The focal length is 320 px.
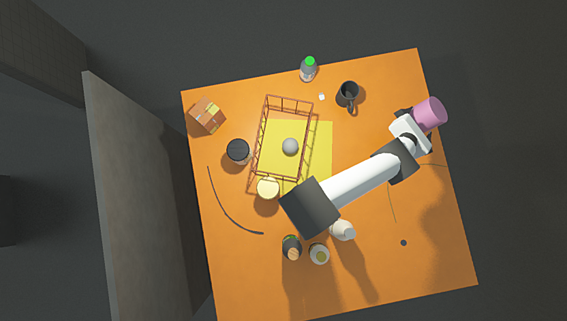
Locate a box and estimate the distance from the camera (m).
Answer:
(208,114), 1.004 m

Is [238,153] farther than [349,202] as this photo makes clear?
Yes

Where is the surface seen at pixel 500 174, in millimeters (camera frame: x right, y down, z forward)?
(1225, 77, 1816)

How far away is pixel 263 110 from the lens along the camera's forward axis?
3.215 feet

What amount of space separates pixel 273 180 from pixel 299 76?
1.314ft

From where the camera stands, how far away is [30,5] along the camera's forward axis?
1481 mm

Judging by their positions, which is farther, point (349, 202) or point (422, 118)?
point (422, 118)

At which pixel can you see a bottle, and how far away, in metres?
[342, 230], 0.901 metres

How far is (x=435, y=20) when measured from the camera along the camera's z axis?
193.2 centimetres

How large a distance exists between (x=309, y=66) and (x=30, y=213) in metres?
1.751

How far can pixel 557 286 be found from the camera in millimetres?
1741

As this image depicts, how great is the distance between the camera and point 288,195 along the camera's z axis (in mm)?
553

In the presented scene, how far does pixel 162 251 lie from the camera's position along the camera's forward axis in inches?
46.47

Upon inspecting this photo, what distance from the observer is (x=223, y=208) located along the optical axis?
43.14 inches

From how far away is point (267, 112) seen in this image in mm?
1132

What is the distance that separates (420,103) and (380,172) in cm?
35.4

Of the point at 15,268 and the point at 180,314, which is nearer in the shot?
the point at 180,314

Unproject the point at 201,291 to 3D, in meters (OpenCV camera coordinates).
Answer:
(-0.397, 0.633, 1.557)

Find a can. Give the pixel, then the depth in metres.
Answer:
[268, 187], 0.996 metres

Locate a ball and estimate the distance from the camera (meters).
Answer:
(289, 145), 1.067 meters

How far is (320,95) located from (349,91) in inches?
4.13
